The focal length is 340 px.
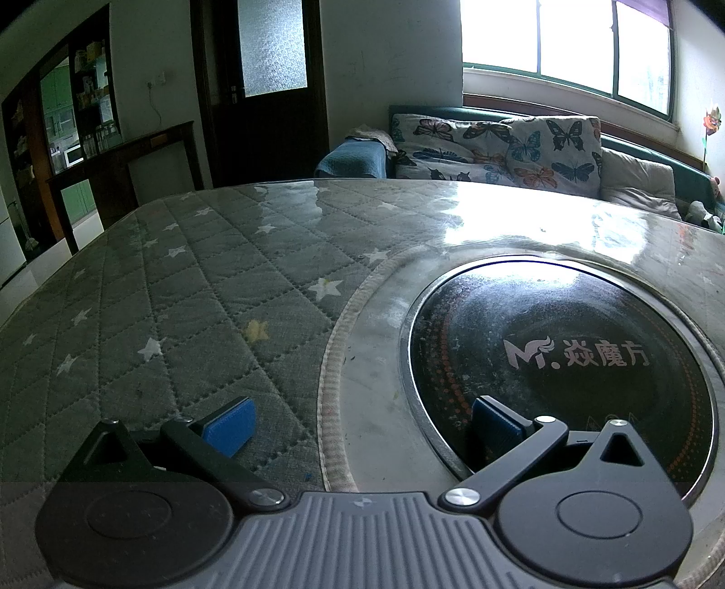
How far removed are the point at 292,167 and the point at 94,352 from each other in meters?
2.195

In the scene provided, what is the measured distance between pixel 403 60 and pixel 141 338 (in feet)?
6.437

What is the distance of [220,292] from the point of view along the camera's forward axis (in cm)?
25.6

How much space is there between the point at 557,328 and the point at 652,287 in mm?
149

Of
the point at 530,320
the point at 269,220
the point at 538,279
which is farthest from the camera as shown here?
the point at 269,220

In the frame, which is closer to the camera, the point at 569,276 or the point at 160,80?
the point at 569,276

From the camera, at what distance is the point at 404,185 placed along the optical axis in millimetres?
442

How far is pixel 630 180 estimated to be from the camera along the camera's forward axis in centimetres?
132.1

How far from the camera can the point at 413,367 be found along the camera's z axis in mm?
191

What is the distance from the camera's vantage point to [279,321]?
0.735 ft

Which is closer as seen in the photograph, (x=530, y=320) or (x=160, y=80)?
(x=530, y=320)

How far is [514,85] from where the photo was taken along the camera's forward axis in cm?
183.5

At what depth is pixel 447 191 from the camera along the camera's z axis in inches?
16.75

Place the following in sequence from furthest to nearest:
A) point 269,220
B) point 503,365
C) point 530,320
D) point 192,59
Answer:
point 192,59 > point 269,220 > point 530,320 > point 503,365

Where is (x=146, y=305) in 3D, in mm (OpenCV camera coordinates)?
(-191, -14, 251)

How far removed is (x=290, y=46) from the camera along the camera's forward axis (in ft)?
5.710

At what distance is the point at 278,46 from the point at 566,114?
6.814ft

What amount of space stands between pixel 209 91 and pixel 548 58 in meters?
2.485

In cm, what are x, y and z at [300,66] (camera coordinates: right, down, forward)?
(-44.7, -176.5, 181.8)

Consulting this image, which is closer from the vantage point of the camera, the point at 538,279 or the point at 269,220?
the point at 538,279

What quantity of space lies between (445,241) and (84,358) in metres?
0.335

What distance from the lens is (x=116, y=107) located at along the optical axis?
1679mm

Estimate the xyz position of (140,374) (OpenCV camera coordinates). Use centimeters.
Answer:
(-15.0, 3.5, 18.8)
